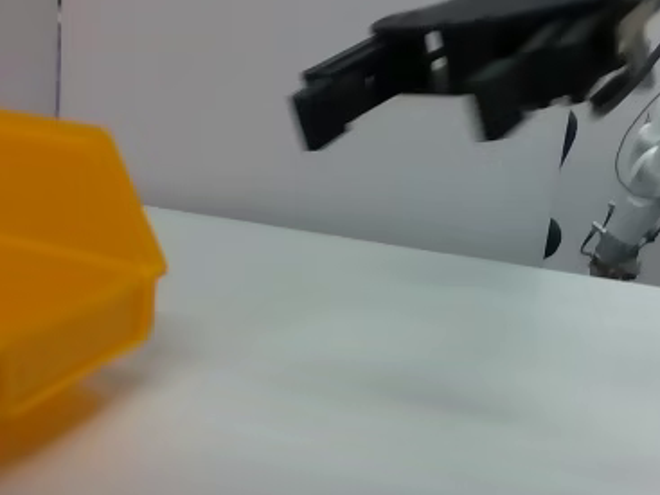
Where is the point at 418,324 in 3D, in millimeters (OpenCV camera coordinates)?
(53, 46, 654)

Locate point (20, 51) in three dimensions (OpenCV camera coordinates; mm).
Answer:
(-226, -143, 815)

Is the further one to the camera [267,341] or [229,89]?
[229,89]

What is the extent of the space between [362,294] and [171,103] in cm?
25.7

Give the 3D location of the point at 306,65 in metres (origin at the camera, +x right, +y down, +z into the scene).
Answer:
(-0.017, -0.135, 0.828)

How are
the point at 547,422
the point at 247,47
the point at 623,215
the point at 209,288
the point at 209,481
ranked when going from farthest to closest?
the point at 623,215 > the point at 247,47 > the point at 209,288 > the point at 547,422 > the point at 209,481

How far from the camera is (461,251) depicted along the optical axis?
2.777ft

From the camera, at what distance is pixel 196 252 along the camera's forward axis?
2.462ft

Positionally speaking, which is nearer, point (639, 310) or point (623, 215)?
point (639, 310)

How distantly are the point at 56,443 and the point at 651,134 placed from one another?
5.409 feet

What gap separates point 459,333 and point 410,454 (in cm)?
17.0

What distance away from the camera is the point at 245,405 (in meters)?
0.515

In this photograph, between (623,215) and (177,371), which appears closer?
(177,371)

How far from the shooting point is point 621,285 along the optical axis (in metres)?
0.778

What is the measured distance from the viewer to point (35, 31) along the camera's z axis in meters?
0.832

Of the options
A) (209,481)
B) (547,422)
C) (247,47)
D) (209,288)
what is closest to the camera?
(209,481)

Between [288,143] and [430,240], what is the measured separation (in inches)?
5.22

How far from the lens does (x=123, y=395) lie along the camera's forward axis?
0.515 meters

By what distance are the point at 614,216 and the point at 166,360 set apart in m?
1.572

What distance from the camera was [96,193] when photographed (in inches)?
20.04

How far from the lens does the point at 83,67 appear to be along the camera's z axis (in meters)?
0.863

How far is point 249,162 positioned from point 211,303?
22.7 cm

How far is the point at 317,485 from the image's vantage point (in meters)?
0.448
